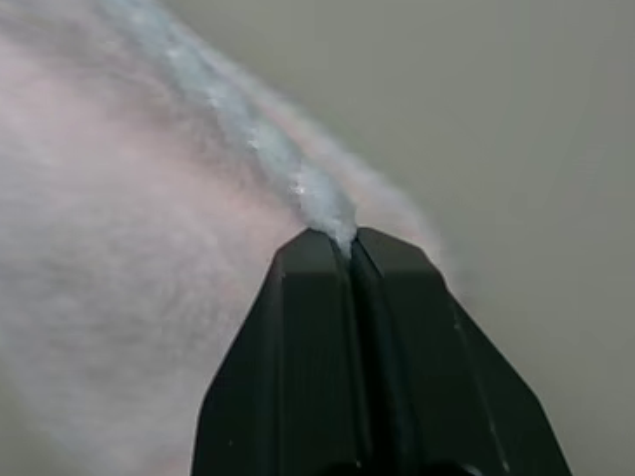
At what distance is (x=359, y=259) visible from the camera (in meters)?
0.085

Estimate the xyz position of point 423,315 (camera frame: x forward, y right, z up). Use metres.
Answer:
(0.073, 0.011, -0.008)

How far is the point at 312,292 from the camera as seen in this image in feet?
0.247

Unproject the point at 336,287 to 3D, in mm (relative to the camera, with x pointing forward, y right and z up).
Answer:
(76, 2, -5)

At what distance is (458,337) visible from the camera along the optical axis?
71 mm

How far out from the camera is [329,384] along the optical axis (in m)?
0.065

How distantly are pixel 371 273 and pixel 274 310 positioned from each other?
13 mm

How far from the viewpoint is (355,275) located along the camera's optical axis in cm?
8.5

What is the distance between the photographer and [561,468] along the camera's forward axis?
63 mm

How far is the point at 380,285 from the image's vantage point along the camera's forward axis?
0.077 m

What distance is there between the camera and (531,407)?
67 millimetres

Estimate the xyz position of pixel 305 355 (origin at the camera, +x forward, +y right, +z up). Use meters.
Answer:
(0.067, -0.001, -0.011)

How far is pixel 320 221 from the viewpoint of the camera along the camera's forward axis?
10.7cm
